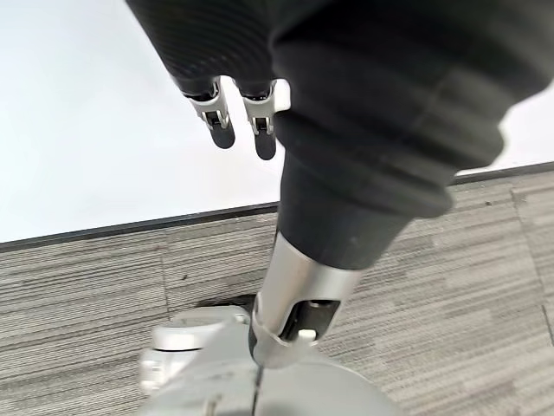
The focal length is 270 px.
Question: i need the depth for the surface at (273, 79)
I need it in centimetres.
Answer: It's roughly 9.3 cm from the lens.

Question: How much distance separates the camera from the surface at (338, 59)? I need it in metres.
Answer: It's about 0.044 m away.

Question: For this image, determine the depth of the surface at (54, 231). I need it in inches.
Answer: I'd estimate 18.0 in.

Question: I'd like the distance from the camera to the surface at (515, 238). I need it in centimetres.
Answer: Maybe 62.6 cm.

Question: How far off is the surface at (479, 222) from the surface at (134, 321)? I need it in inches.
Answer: Somewhere around 29.5 in.

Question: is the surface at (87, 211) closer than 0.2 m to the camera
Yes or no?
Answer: No

